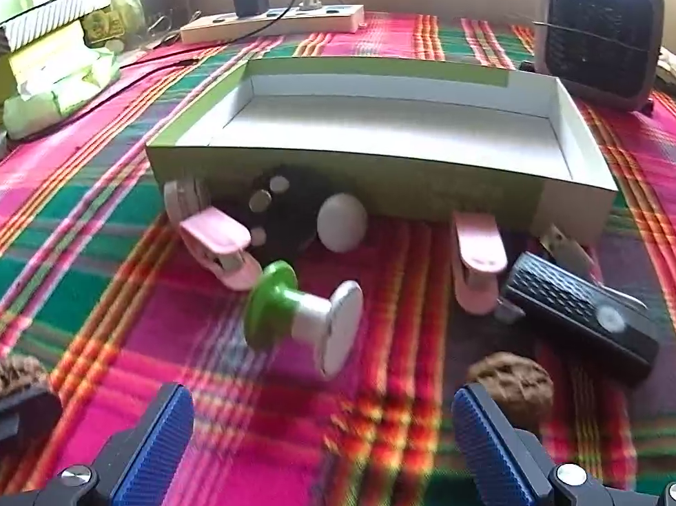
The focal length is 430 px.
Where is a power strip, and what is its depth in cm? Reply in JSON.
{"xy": [339, 18], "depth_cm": 45.0}
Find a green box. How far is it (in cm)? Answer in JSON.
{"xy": [426, 139], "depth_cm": 25.0}
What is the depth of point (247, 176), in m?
0.204
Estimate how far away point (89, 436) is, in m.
0.135
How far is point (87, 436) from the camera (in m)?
0.135
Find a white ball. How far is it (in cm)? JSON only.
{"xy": [342, 217], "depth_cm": 17.7}
